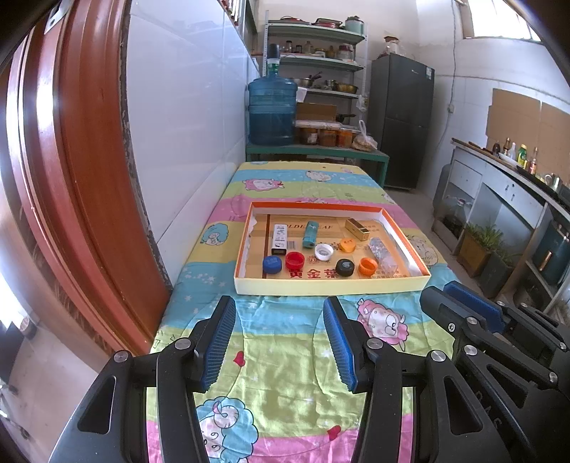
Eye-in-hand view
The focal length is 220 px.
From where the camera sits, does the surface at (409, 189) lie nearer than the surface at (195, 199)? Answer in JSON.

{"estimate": false}

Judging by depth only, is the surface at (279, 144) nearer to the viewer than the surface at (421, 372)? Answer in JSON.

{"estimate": false}

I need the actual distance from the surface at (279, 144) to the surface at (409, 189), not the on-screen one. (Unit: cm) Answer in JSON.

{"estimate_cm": 187.1}

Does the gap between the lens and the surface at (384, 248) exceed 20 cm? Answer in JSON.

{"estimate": true}

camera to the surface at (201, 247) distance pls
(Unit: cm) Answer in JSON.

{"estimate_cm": 38.6}

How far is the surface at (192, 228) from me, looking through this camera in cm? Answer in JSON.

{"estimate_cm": 39.2}

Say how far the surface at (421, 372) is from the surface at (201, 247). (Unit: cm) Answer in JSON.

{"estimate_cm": 38.3}

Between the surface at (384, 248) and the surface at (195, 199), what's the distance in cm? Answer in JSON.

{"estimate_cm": 36.7}

